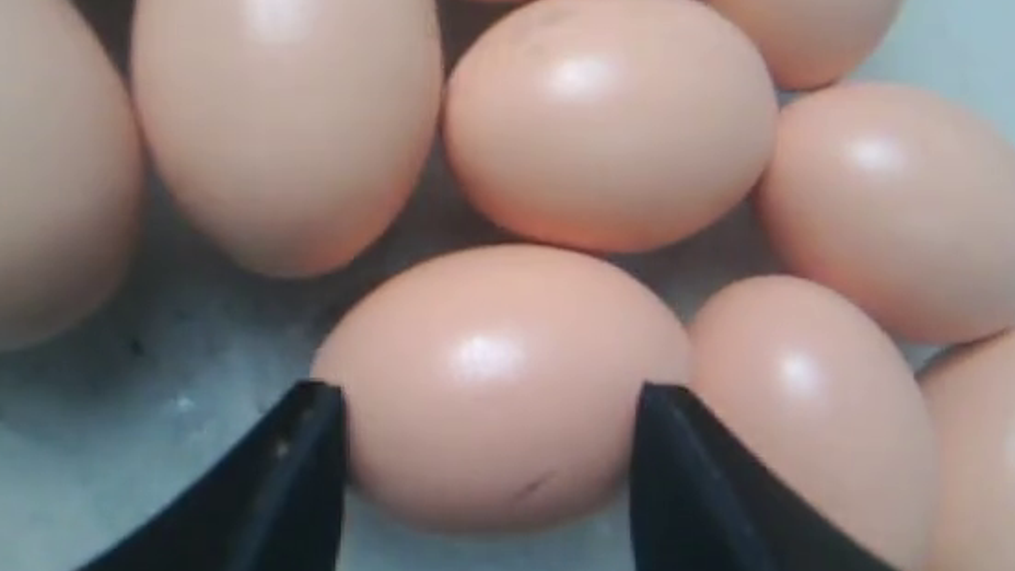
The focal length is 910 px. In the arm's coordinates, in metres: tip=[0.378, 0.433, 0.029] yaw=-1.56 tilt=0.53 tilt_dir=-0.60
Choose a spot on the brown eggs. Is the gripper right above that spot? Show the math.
Brown eggs: at (501, 382)
Going straight down, the gripper lands at: (494, 447)
Error right in the image ≈ -0.002 m
Error up in the image ≈ 0.009 m
Image right, in the arm's axes = (cos(yaw), sin(yaw)) = (cos(-1.56), sin(-1.56)) = (0.011, -1.000)
Image up, in the arm's axes = (-sin(yaw), cos(yaw)) = (1.000, 0.011)
Move = error right × image right + error up × image up = -0.002 × (0.011, -1.000) + 0.009 × (1.000, 0.011) = (0.009, 0.002) m
New position = tip + move = (0.378, 0.433) + (0.009, 0.002) = (0.387, 0.435) m
Distance to move = √(0.009² + 0.002²) = 0.009 m
Lined up (within 0.02 m)? 0.009 < 0.02, so yes
